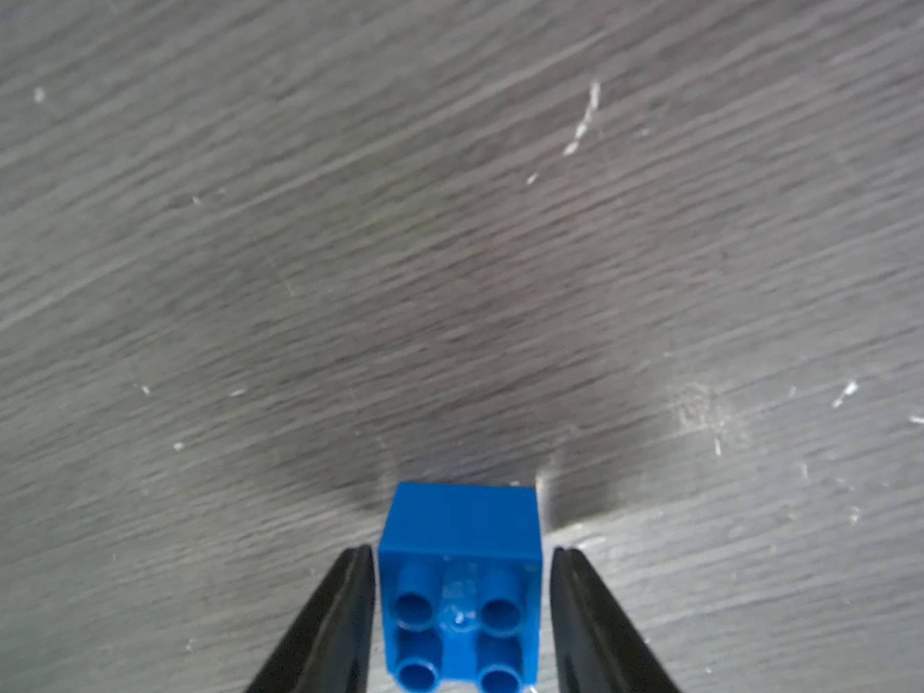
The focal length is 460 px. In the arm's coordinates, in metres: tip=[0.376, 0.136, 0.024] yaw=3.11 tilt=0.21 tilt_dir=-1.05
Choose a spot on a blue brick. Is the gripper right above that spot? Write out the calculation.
Blue brick: pixel (462, 611)
Where the gripper would land: (479, 569)
Error right in the picture ≈ -0.002 m
Error up in the picture ≈ -0.001 m
Picture right, in the arm's axes = (cos(yaw), sin(yaw)) = (cos(3.11), sin(3.11)) = (-1.000, 0.032)
Picture up, in the arm's axes = (-sin(yaw), cos(yaw)) = (-0.032, -1.000)
Move = error right * picture right + error up * picture up = -0.002 * (-1.000, 0.032) + (-0.001) * (-0.032, -1.000) = (0.002, 0.001) m
Target = tip + move = (0.376, 0.136) + (0.002, 0.001) = (0.378, 0.137) m
Length of the move = sqrt(0.002^2 + 0.001^2) = 0.002 m
Lined up (within 0.02 m)? 0.002 < 0.02, so yes
